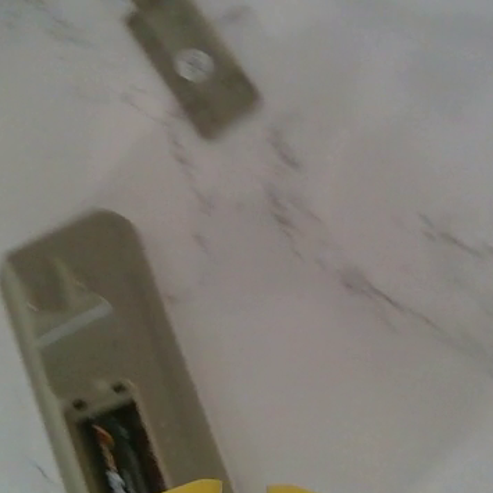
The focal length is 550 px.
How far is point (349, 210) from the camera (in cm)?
17.1
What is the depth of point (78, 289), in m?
0.164
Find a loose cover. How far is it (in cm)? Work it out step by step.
Location: (193, 59)
Edge pixels: (158, 72), (217, 33)
Span in pixels = sqrt((217 - 158)^2 + (72 - 33)^2) = 71 px
Actual span: about 2.4 cm
Depth = focal length * actual span / span in pixels = 550 * 2.4 / 71 = 18.6 cm
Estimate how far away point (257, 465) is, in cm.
16.9
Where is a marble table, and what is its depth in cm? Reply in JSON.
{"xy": [492, 239], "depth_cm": 16.1}
